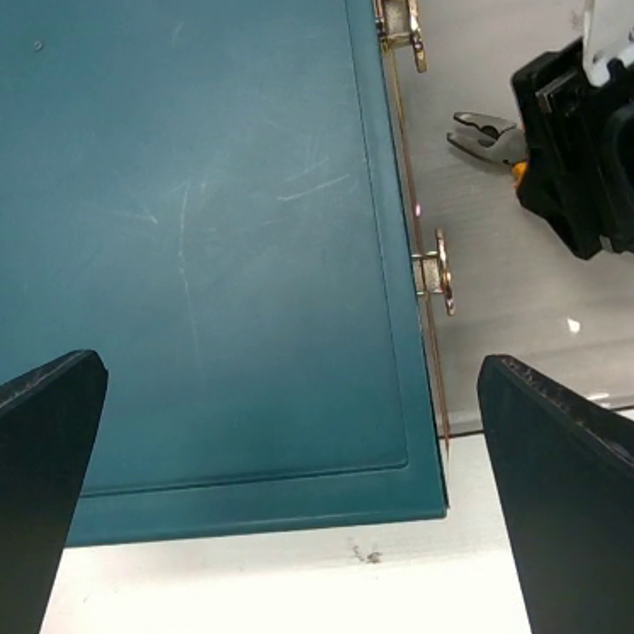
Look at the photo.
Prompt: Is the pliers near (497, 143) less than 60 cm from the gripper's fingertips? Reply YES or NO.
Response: YES

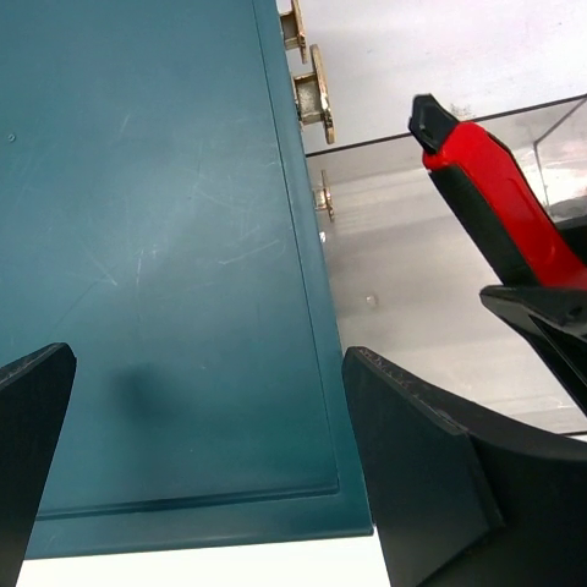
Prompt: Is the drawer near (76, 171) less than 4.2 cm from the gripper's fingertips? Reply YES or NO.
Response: NO

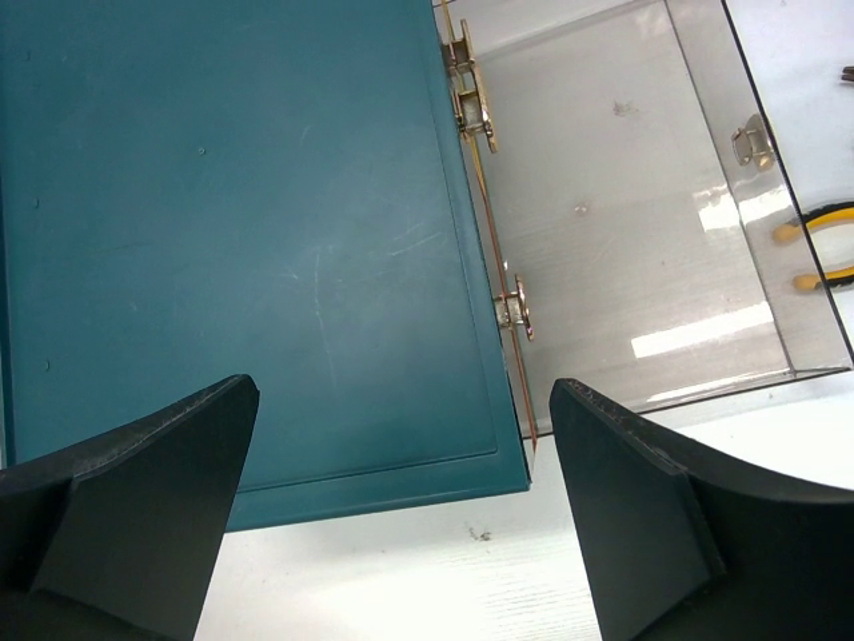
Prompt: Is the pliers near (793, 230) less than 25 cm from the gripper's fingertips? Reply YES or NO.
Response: NO

